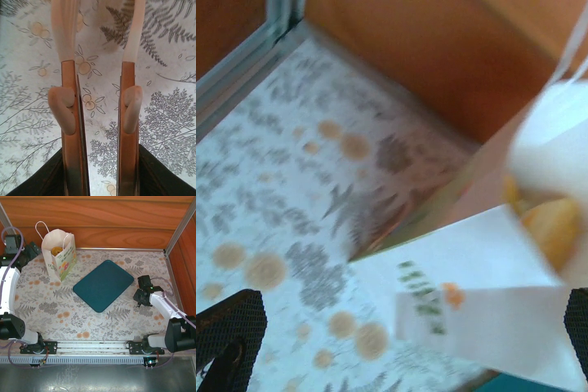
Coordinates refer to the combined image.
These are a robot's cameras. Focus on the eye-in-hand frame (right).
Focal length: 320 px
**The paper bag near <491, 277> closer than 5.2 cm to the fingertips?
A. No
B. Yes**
A

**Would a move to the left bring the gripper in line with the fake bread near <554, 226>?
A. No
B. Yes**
A

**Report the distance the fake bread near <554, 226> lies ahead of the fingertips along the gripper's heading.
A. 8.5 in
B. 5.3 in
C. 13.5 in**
A

